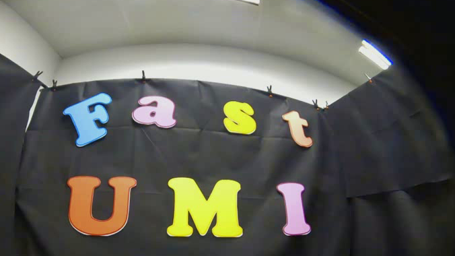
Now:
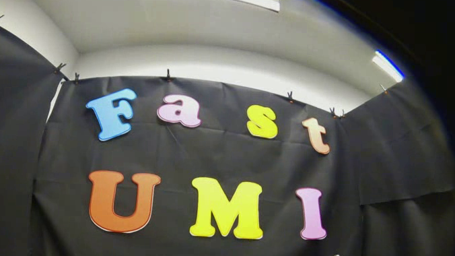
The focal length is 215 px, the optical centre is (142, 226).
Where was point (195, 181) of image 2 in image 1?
[172, 182]
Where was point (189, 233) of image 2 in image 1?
[167, 234]
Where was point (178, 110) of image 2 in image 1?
[153, 111]
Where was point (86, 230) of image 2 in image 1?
[66, 235]
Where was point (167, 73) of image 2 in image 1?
[142, 75]
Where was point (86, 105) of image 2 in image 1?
[63, 112]
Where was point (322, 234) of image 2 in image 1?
[305, 229]
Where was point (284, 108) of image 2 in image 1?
[263, 103]
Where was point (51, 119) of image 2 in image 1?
[30, 128]
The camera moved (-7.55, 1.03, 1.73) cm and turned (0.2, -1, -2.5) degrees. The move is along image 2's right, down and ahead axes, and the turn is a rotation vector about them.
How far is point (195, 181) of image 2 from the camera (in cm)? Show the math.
Same point in image 1: (172, 182)
Lens distortion: too large to triangulate
Estimated depth ≈ 86.1 cm
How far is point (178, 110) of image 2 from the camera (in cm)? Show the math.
Same point in image 1: (153, 111)
Lens distortion: too large to triangulate
Estimated depth ≈ 87.4 cm
